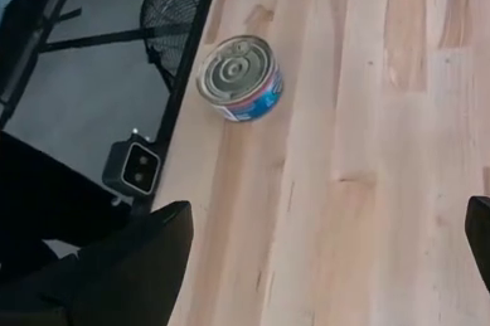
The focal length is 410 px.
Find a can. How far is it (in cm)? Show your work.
Position in the image: (239, 81)
Endpoints: (215, 50), (272, 107)
Span in the image = √((272 - 215)² + (107 - 50)²) = 81 px
Physical span ≈ 8.7 cm
Depth = focal length × physical span / span in the image = 410 × 8.7 / 81 = 44.0 cm
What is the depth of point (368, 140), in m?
0.384
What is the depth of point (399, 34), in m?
0.428
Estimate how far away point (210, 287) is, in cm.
36.6
